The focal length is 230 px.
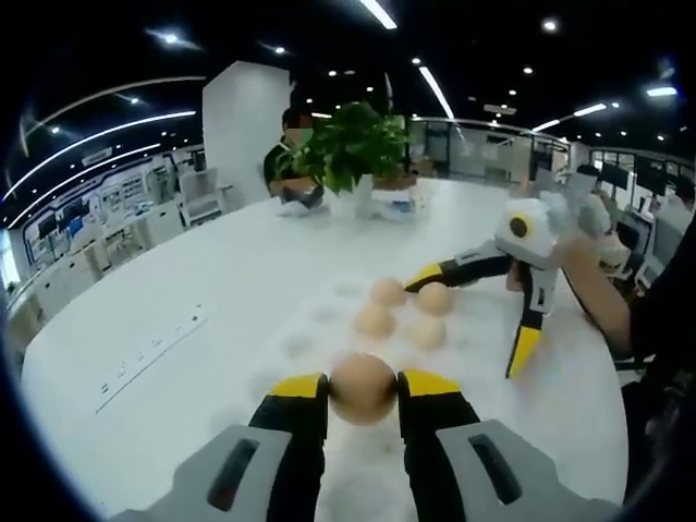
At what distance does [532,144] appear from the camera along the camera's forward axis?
3.66 metres

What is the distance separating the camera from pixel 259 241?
565mm

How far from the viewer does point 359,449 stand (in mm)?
115

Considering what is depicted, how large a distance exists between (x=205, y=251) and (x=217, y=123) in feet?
11.04

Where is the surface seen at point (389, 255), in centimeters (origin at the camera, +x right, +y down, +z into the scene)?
(8.0, -1.1, 44.4)

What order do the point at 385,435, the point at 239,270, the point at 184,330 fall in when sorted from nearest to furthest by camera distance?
the point at 385,435, the point at 184,330, the point at 239,270

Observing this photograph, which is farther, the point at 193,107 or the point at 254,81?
the point at 193,107

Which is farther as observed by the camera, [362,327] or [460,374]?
[362,327]

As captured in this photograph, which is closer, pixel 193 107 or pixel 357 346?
pixel 357 346

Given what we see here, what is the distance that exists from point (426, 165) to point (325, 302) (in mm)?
5568

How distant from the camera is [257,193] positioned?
3005 millimetres

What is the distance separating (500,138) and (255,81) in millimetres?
5233

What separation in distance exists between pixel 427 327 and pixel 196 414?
0.25 meters

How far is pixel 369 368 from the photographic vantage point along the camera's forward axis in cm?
10.4

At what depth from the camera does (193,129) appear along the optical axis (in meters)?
3.39

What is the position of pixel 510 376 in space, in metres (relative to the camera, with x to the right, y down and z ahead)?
(0.131, 0.094, 0.136)

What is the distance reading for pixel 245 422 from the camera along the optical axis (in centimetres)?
13.2

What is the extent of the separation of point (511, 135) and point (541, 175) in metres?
1.23

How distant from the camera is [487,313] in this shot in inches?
8.75

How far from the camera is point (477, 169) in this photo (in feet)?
15.22

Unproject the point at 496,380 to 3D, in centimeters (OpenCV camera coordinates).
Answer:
(12.5, 10.1, 14.6)

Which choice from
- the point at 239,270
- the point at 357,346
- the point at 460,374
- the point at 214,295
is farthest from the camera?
the point at 239,270

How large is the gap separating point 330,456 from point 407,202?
2.148 feet
